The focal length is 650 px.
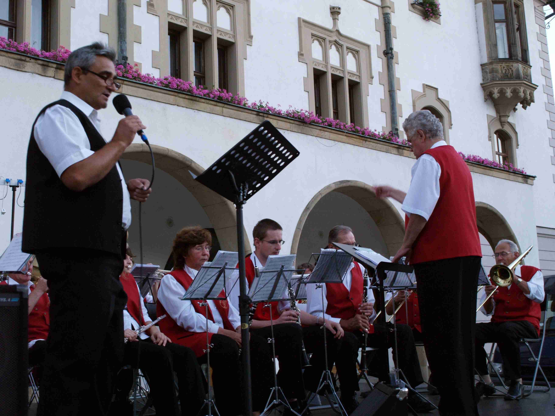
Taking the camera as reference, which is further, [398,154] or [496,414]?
[398,154]

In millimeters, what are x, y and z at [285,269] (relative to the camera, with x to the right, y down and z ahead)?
(59, 480, 5070)

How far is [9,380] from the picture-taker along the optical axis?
2514 mm

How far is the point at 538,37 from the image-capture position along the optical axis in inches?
747

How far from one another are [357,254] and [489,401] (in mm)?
2504

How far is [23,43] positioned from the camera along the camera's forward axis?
27.8ft

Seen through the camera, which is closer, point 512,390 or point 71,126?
point 71,126

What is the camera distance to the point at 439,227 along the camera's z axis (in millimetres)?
3828

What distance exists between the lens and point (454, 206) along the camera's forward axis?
12.7 feet

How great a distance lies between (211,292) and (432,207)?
74.5 inches

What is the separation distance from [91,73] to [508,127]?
52.4ft

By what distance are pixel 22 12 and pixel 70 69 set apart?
7184 mm

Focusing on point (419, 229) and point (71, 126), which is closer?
point (71, 126)

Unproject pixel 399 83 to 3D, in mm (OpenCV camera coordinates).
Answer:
(2721, -2786, 14484)

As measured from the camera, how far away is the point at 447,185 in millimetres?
3908

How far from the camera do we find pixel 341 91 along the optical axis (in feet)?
44.1

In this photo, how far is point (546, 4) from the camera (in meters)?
19.5

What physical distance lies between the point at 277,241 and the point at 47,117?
3421mm

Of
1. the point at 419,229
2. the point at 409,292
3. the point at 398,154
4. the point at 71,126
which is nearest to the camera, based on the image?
the point at 71,126

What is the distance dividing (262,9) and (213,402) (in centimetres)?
885

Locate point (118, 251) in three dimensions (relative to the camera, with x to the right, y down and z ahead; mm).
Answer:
(-646, 178, 2646)

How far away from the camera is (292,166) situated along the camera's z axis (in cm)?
1150

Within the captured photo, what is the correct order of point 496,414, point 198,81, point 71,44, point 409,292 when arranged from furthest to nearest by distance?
1. point 198,81
2. point 71,44
3. point 409,292
4. point 496,414
